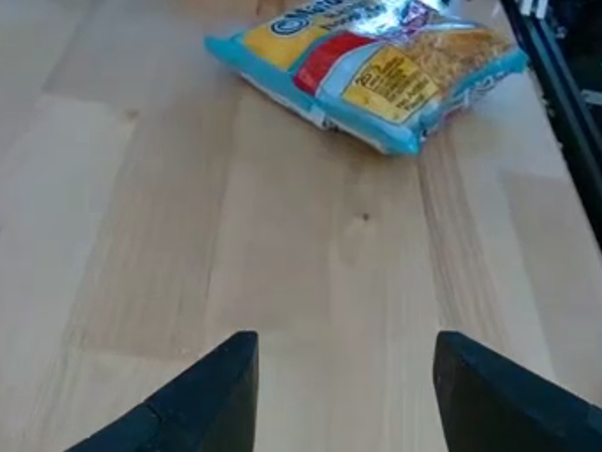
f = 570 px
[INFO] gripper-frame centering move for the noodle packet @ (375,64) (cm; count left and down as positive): [-3.0, -4.8]
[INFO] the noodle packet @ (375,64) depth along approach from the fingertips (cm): 19.7
